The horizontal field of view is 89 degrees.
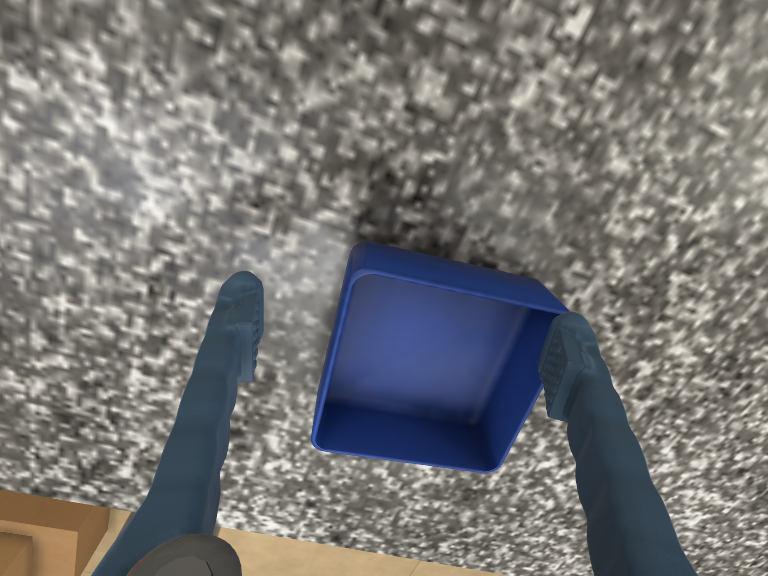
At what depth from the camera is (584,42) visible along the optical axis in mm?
184

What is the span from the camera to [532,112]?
19.6 centimetres

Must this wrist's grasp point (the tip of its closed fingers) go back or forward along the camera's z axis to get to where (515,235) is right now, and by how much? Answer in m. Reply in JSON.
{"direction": "forward", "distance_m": 0.049}

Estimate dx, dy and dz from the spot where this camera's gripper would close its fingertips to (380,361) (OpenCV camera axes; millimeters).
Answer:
(-12, 33, 78)

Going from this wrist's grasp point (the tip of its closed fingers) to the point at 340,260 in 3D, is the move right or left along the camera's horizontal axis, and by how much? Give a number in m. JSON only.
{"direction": "left", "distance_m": 0.034}

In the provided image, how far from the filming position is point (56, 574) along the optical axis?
4.573 ft

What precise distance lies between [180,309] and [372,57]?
175mm

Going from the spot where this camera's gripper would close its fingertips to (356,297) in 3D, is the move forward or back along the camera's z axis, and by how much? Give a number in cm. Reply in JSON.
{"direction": "forward", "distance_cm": 5.7}

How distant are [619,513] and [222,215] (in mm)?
207

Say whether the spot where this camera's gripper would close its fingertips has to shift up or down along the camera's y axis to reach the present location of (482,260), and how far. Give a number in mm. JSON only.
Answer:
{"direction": "up", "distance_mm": 32}

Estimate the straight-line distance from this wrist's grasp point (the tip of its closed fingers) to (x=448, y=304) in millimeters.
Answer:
69

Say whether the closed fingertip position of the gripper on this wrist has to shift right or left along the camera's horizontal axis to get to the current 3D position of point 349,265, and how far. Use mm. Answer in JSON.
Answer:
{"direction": "left", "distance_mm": 27}

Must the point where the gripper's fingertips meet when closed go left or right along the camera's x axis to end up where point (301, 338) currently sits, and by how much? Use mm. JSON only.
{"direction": "left", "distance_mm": 62}

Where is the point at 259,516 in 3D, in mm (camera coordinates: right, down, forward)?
(-102, 186, 317)

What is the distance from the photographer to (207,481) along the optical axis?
0.08 metres

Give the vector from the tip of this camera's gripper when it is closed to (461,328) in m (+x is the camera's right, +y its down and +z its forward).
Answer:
(0.040, 0.010, 0.070)

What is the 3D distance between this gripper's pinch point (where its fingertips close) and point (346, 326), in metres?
0.07

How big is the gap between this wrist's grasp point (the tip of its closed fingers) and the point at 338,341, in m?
0.04

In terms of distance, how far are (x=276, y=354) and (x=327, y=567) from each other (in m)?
2.05

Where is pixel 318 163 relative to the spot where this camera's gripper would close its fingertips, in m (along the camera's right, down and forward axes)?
(-0.043, -0.080, 0.025)
